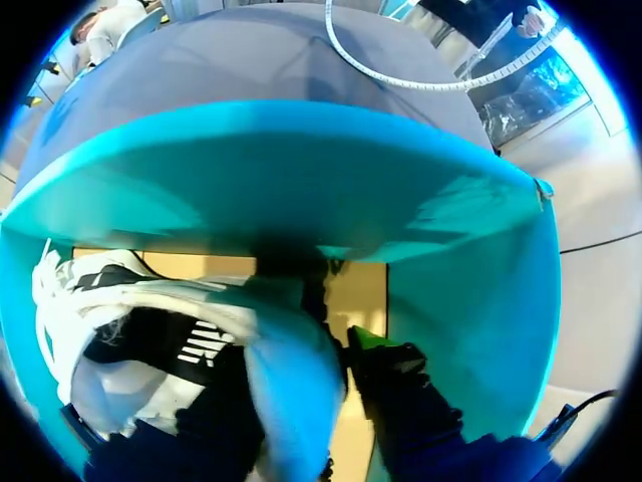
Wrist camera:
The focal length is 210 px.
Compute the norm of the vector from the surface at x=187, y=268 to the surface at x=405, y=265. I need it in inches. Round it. 7 inches.
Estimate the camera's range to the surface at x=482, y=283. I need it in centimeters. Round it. 7 centimeters.
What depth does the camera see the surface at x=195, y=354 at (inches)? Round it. 4 inches.
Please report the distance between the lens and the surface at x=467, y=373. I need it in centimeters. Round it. 7 centimeters.
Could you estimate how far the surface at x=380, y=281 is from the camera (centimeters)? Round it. 16 centimeters.
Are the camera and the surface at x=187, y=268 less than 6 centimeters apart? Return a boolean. False
